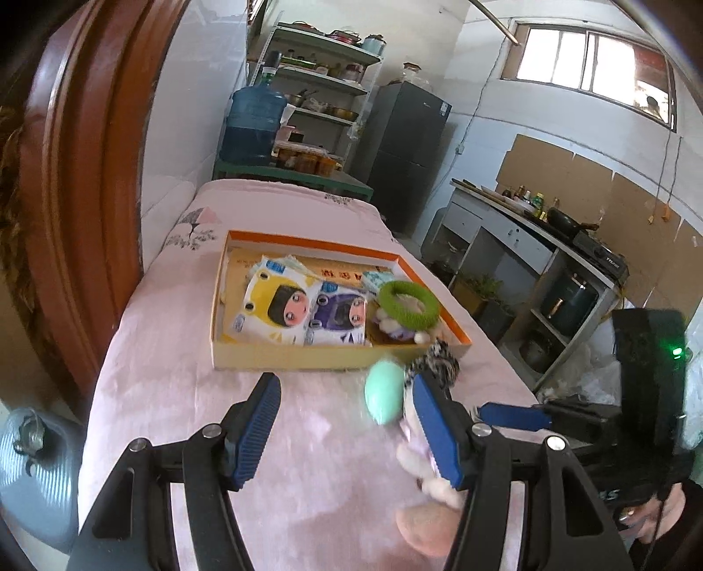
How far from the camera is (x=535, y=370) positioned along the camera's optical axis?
113.9cm

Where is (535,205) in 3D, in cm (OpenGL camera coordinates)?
(124.5, 67.7, -138.9)

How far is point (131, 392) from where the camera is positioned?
158 mm

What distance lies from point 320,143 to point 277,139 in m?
0.956

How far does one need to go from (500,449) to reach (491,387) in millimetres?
294

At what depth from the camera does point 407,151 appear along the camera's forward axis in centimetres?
211.6

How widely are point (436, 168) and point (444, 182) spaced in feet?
0.614

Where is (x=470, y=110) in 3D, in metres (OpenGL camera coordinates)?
(1.161, 1.866, -1.863)

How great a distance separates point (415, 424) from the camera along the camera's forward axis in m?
0.174

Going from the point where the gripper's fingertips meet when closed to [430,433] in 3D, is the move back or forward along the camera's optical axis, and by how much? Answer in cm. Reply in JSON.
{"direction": "back", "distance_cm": 4.0}

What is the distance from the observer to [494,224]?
1302 millimetres

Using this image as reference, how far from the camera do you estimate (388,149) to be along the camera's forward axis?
204.9 centimetres

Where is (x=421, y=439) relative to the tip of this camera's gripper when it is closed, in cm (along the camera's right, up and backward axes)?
(5.0, -5.5, -3.2)

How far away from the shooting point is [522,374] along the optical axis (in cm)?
113.3

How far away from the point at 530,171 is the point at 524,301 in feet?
3.590

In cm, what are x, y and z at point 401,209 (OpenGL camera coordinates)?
(52.0, 95.6, -250.7)

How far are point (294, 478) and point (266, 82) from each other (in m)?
1.403

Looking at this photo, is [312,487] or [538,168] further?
[538,168]

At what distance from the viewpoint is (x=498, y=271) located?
1614mm

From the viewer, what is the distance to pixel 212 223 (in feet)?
1.459

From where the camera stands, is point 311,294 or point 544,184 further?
point 544,184

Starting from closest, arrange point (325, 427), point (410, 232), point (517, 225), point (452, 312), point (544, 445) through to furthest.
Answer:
point (544, 445), point (325, 427), point (452, 312), point (517, 225), point (410, 232)

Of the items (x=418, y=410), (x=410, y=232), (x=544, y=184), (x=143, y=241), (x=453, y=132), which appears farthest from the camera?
(x=410, y=232)

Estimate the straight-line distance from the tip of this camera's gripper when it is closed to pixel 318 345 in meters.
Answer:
0.107

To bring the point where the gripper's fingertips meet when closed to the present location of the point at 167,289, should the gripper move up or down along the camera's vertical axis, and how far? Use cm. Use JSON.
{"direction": "up", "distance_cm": 5.5}

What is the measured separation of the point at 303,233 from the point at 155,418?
0.439 m

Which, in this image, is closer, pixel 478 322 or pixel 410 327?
pixel 410 327
